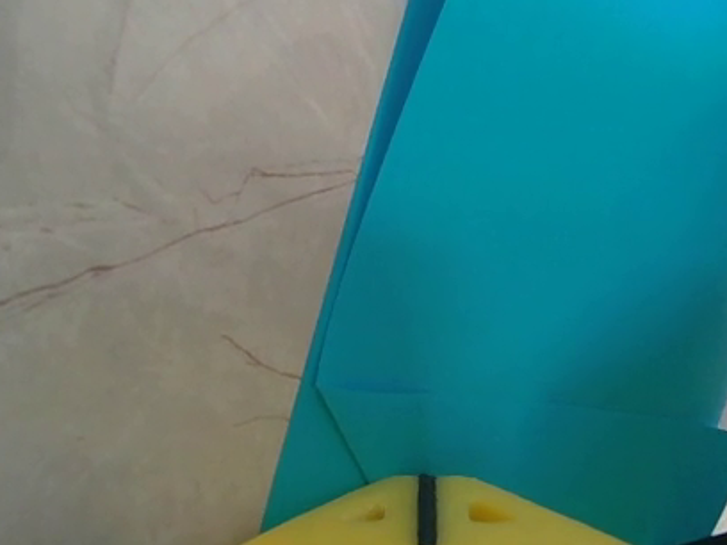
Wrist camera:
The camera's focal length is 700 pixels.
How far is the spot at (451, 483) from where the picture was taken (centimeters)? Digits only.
8.6
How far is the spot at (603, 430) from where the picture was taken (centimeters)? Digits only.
11.7
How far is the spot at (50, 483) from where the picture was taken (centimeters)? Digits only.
6.7
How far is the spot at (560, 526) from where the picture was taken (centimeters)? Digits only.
7.4
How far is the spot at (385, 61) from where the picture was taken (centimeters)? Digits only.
7.7
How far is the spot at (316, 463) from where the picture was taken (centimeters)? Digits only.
8.4
